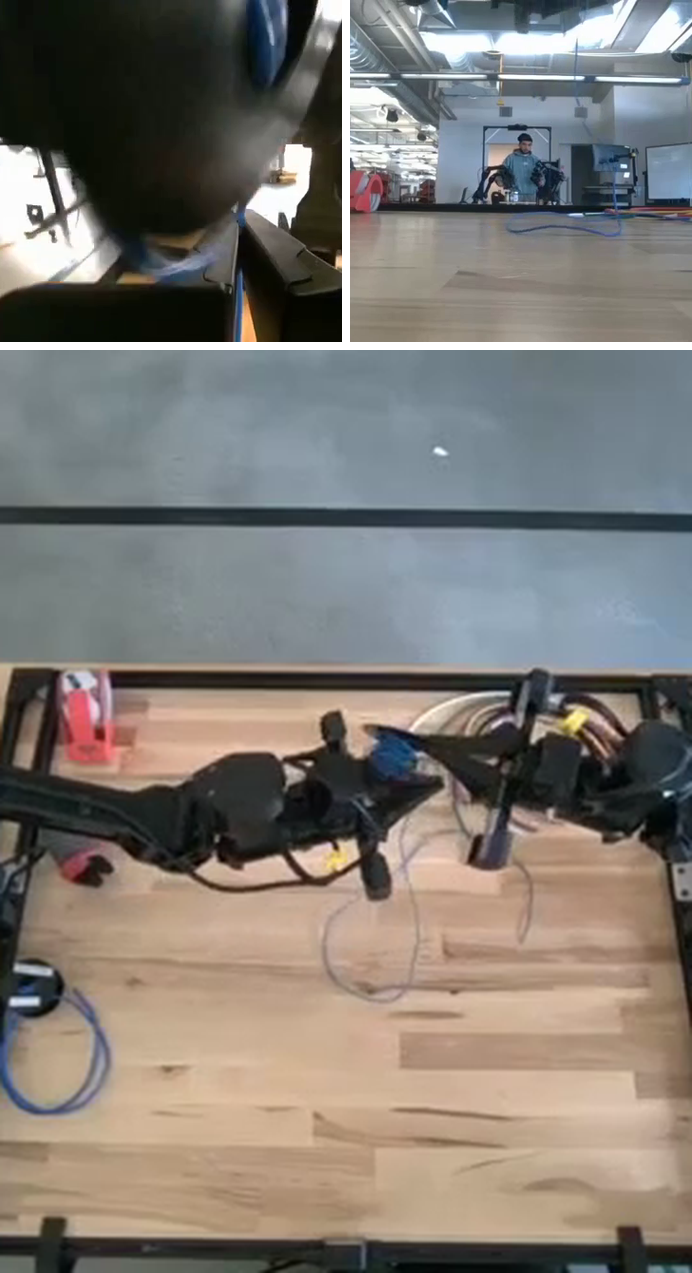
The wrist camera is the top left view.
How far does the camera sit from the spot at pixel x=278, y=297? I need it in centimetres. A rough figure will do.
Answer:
6 centimetres
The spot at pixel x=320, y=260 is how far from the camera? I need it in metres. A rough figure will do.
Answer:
0.06 metres
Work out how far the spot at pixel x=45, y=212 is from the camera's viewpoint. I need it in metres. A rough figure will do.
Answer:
3.25 metres
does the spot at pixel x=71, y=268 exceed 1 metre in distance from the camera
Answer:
yes
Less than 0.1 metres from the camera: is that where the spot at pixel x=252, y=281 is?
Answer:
yes
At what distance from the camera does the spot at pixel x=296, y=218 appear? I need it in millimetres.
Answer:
469 millimetres
